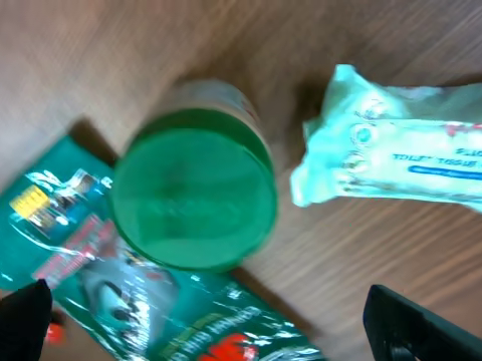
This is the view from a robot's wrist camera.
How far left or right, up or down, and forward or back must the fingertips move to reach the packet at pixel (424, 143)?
Right 4 inches; up 1 inch; forward 3 inches.
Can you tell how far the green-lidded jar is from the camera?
5 inches.
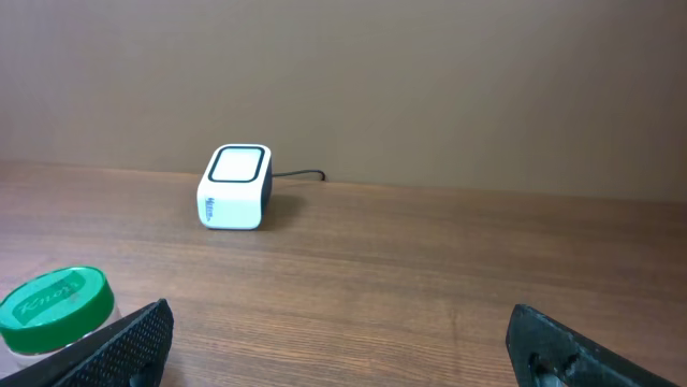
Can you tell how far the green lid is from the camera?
10 inches.
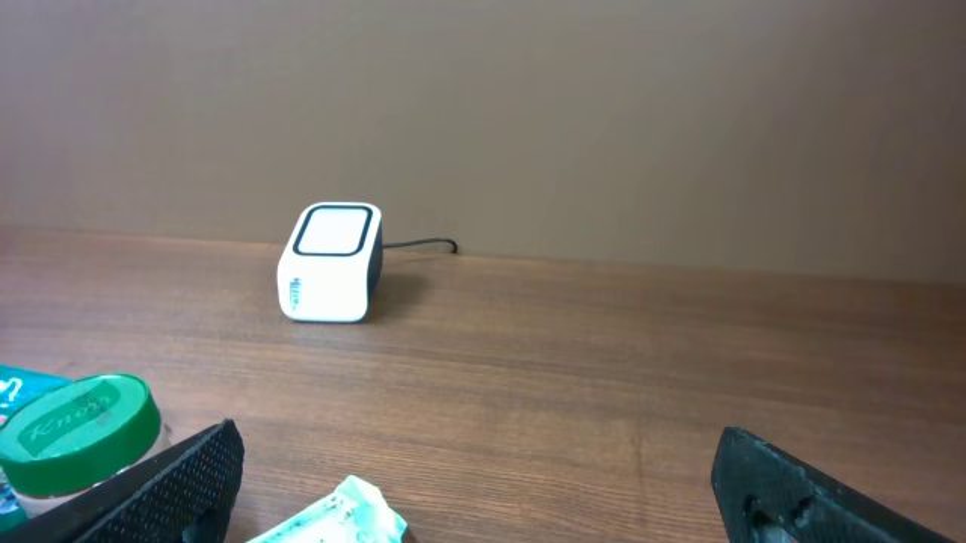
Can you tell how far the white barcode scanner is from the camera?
19 inches.
